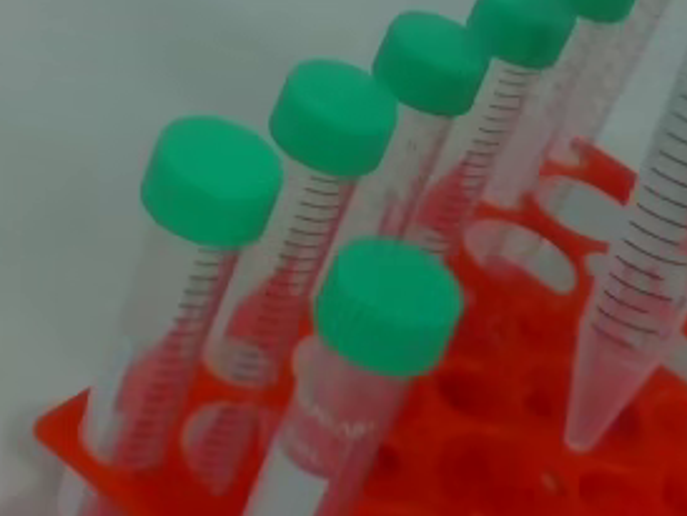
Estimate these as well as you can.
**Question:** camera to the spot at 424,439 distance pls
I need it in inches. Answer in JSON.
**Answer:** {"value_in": 12.4}

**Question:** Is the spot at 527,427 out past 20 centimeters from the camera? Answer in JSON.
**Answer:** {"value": true}

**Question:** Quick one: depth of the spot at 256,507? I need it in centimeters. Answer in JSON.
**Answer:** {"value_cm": 24.8}

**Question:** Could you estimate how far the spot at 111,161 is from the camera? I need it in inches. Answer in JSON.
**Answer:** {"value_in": 16.9}

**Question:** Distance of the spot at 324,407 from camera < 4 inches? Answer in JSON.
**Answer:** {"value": false}

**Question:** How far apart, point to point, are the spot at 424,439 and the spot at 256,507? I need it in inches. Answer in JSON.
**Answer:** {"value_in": 2.9}

